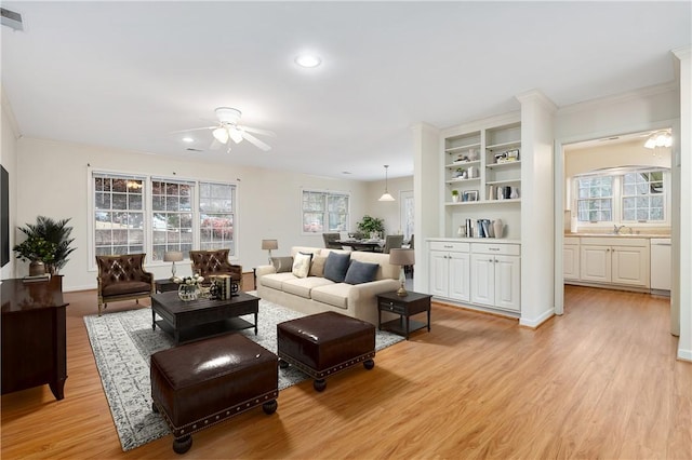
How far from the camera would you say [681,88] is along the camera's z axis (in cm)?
293

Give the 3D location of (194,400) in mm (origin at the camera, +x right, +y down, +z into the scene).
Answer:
(-827, 927, 1840)

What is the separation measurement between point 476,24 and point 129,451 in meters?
3.45

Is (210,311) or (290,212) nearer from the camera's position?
(210,311)

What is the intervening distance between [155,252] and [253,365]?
5.78m

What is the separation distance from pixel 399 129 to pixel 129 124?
153 inches

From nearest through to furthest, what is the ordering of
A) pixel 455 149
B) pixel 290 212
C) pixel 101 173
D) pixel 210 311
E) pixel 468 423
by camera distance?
pixel 468 423 < pixel 210 311 < pixel 455 149 < pixel 101 173 < pixel 290 212

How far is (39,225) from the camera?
530cm

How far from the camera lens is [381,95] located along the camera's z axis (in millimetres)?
3785

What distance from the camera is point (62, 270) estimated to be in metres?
5.79

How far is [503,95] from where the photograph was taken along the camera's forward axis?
12.5 feet

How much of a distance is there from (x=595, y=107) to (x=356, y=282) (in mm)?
3582

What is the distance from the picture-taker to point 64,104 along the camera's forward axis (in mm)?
3959

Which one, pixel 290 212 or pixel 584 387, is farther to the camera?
pixel 290 212

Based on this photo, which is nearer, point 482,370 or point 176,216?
point 482,370

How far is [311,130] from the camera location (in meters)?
5.13

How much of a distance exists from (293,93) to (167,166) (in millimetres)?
4429

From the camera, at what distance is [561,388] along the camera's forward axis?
8.13ft

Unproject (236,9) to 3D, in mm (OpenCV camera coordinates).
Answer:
(-728, -1467, 2242)

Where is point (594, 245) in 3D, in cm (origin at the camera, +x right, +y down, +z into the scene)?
(443, 28, 604)

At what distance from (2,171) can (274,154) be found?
13.1ft

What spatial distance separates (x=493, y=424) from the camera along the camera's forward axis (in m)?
2.03

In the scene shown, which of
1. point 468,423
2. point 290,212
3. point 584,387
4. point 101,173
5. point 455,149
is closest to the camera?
point 468,423
